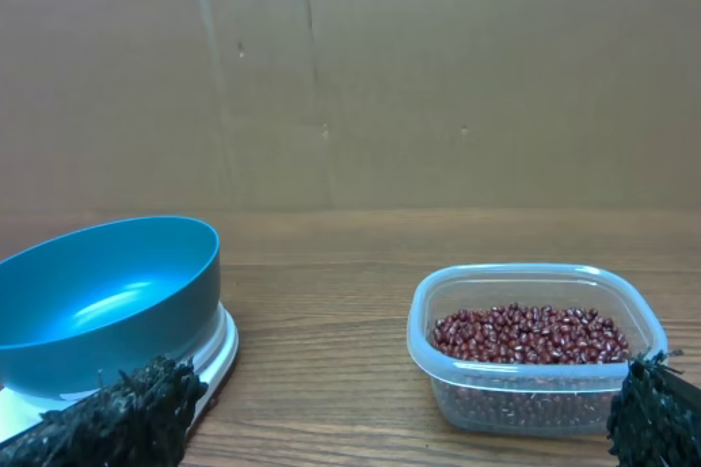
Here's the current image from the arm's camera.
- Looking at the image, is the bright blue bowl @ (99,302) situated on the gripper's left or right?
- left
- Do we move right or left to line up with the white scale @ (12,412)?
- left
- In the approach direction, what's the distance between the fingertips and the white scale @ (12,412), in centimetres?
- approx. 15 centimetres
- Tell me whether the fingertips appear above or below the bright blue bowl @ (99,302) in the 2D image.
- below
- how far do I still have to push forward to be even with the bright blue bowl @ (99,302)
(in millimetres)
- approx. 236 millimetres
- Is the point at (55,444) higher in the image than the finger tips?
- no
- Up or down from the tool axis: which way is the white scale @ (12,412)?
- down
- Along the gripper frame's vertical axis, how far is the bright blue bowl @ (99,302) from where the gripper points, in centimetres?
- 15 centimetres down
